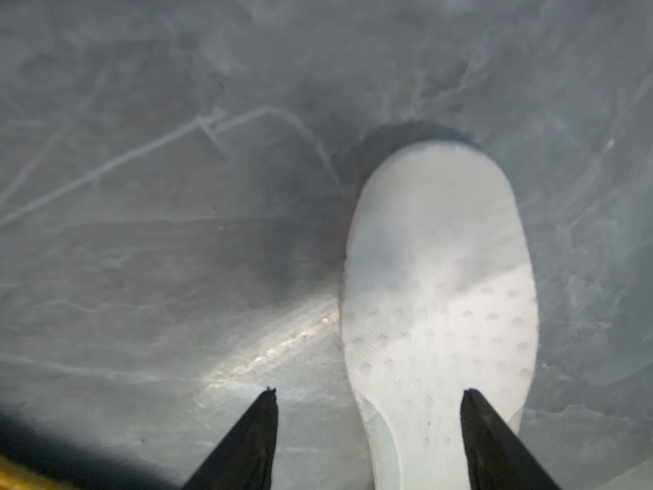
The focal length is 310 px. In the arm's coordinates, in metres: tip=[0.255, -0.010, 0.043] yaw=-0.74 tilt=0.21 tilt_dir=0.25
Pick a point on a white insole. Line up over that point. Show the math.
White insole: pixel (438, 320)
Going straight down, the gripper lands at: (364, 348)
Error right in the image: about 0.030 m
Error up in the image: about 0.010 m
Image right, in the arm's axes = (cos(yaw), sin(yaw)) = (cos(-0.74), sin(-0.74)) = (0.738, -0.674)
Image up, in the arm's axes = (-sin(yaw), cos(yaw)) = (0.674, 0.738)
Move = error right * image right + error up * image up = 0.030 * (0.738, -0.674) + 0.010 * (0.674, 0.738) = (0.029, -0.013) m
Goal = tip + move = (0.255, -0.010) + (0.029, -0.013) = (0.284, -0.023) m
Distance to move = sqrt(0.029^2 + (-0.013)^2) = 0.032 m
Already lined up (within 0.02 m)? 0.032 >= 0.02, so no
